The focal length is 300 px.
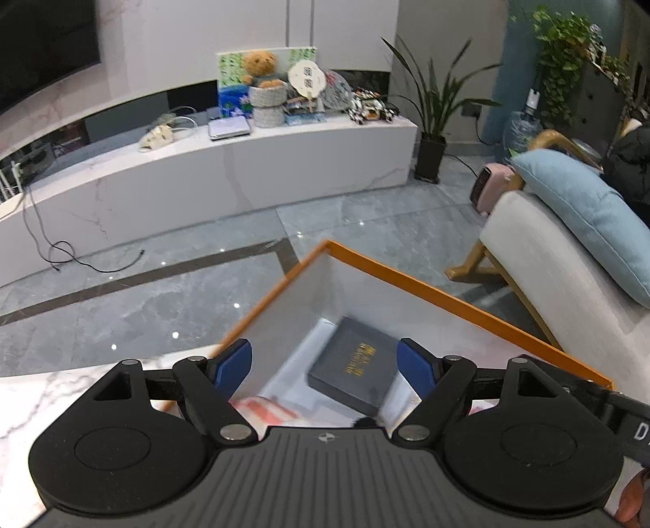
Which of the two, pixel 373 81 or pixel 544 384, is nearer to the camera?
pixel 544 384

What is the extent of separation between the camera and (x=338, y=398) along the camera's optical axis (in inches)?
10.10

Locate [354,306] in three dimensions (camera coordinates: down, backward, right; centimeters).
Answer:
(3.4, -28.8, 2.8)

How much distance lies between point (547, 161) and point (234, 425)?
69.2 centimetres

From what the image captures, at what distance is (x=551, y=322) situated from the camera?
49.1 cm

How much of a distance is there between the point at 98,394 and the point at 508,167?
4.741 feet

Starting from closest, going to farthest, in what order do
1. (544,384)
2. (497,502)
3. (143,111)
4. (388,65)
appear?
(497,502) < (544,384) < (143,111) < (388,65)

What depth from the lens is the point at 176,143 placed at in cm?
93.3

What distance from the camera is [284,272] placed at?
0.934 meters

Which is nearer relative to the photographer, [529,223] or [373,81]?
[529,223]

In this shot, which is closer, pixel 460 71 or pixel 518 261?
pixel 518 261

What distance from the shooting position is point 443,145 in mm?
1243

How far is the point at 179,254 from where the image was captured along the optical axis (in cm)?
97.4

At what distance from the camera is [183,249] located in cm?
98.8

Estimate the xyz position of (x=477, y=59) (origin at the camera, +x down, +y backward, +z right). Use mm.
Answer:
(-1149, -1182, 827)

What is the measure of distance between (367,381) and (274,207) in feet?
3.324

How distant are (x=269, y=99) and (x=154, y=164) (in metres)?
0.461

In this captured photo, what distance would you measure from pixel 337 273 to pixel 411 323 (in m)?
0.080

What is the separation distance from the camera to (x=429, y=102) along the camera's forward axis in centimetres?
114.2

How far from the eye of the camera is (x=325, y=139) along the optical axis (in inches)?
41.27

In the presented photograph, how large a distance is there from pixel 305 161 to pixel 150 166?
1.850 feet

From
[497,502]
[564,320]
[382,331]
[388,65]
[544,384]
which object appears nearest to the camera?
[497,502]

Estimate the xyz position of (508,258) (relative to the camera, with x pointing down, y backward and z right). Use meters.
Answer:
(-0.028, -0.600, 0.418)
